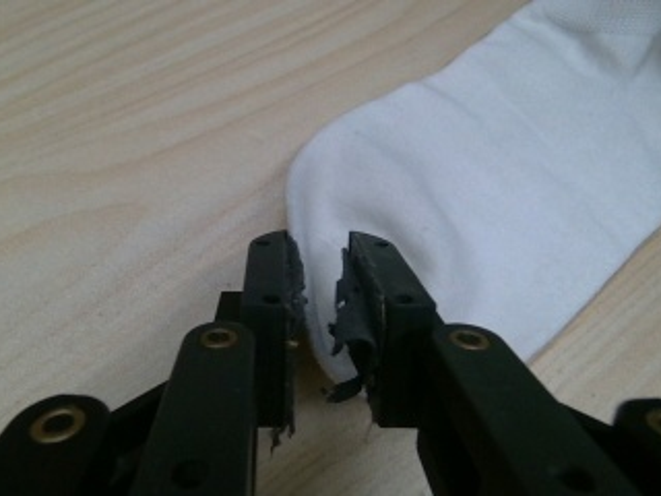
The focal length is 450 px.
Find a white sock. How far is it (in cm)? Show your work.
Location: (523, 162)
Edge pixels: (449, 67), (589, 299)
Size in the image = sqrt((589 - 449)^2 + (299 - 67)^2) = 271 px
Physical size ≈ 8.5 cm
Distance from the camera = focal length * physical size / size in the image = 450 * 8.5 / 271 = 14.1 cm
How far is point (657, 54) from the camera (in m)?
0.160
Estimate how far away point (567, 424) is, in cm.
5.3
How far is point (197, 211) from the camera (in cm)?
12.5
